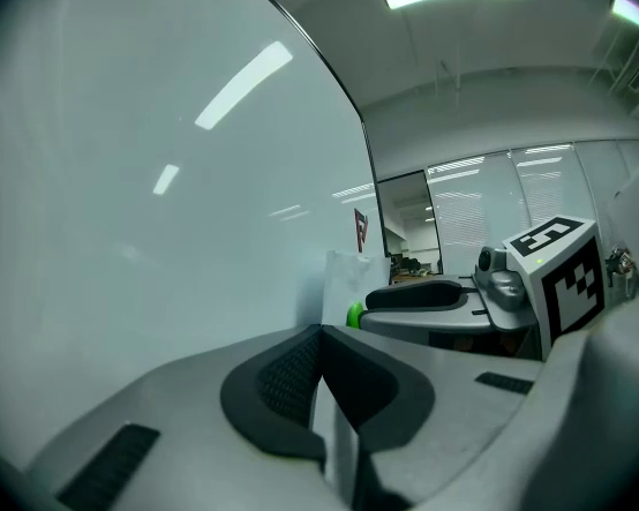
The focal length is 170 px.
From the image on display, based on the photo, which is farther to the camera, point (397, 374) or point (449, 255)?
point (449, 255)

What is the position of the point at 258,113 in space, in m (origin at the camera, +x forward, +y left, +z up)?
(0.084, 0.038, 0.087)

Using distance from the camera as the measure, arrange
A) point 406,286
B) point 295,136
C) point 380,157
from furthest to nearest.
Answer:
point 380,157 → point 406,286 → point 295,136

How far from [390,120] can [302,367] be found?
9.658 ft

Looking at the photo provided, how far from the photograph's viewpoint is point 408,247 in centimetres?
249.7

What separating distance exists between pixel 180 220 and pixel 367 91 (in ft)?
9.390

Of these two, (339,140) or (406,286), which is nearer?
(406,286)

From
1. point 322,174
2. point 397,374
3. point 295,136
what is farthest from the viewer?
point 322,174

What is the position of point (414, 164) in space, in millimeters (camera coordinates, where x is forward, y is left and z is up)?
(1945, -1266, 1194)

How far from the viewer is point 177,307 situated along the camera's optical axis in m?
0.049

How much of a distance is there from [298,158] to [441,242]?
2301mm

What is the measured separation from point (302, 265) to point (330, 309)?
4.7 cm

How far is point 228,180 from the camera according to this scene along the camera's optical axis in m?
0.069

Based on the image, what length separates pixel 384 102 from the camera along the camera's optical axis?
6.240 ft

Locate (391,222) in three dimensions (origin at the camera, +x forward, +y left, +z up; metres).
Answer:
(2.570, -1.133, 0.516)

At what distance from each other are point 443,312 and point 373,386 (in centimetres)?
8.6

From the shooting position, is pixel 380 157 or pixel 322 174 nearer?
pixel 322 174

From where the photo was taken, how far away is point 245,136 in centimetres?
7.7

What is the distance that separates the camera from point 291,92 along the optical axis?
115mm

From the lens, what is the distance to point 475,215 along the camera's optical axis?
1639mm

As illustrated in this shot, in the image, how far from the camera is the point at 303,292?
0.109 m

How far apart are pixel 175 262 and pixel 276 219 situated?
2.18 inches

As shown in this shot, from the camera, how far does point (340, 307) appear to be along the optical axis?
142mm
